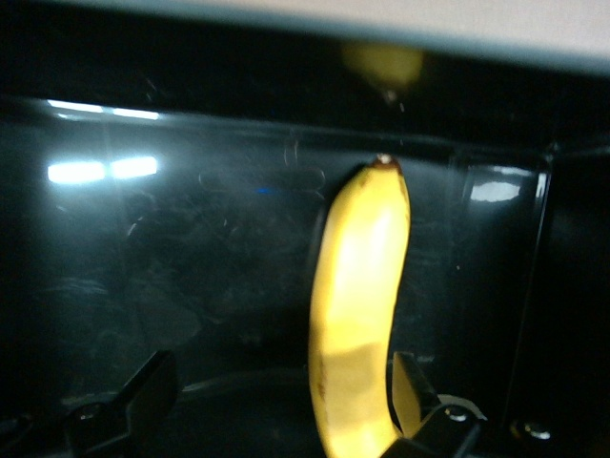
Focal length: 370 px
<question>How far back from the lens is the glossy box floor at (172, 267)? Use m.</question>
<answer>About 0.185 m</answer>
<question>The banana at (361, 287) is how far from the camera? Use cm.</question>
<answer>About 15.5 cm</answer>
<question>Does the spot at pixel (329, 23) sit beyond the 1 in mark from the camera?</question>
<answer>Yes</answer>
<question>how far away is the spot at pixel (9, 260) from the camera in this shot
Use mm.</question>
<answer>About 178 mm</answer>
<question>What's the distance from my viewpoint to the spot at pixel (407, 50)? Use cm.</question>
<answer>About 9.1 cm</answer>
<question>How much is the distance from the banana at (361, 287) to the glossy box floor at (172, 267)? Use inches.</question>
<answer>About 3.7 in</answer>
